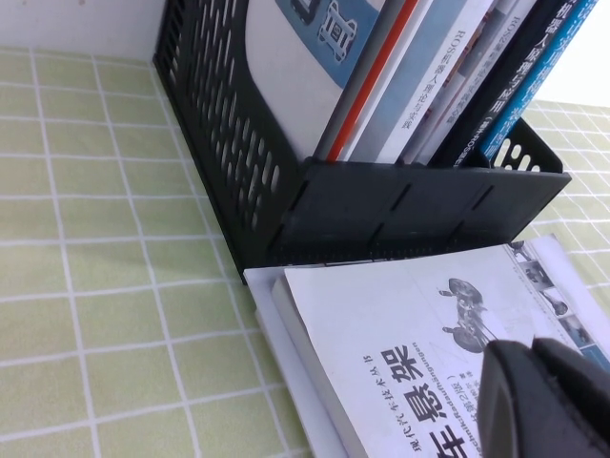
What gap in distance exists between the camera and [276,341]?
0.36 m

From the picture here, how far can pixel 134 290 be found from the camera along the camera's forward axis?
1.210 ft

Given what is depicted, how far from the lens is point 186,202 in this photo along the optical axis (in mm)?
441

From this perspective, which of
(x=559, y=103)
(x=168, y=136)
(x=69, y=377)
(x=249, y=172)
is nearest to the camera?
(x=69, y=377)

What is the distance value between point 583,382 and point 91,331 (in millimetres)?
298

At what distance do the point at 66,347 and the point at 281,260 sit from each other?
143 millimetres

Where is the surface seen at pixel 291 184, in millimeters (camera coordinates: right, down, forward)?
(-9, -31, 349)

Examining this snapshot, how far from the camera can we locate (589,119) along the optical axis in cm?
87.9

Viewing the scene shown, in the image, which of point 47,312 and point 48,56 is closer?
point 47,312

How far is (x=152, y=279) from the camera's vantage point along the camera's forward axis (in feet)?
1.25

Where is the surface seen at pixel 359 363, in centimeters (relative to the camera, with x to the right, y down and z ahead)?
(3.2, 7.7, 35.0)

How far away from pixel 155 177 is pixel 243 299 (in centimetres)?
12.7

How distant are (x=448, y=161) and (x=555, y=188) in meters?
0.10

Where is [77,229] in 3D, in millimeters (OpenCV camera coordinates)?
(-151, -4, 387)

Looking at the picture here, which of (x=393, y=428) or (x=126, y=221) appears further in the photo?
(x=126, y=221)

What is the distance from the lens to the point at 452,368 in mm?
375

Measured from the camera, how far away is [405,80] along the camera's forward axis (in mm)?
331

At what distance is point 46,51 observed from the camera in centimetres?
50.9

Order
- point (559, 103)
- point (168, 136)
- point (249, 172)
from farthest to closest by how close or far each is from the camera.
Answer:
1. point (559, 103)
2. point (168, 136)
3. point (249, 172)

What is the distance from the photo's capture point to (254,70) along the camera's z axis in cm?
38.9

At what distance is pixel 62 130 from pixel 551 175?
15.02 inches

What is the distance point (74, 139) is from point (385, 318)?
0.884 ft

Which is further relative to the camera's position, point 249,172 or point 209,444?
point 249,172
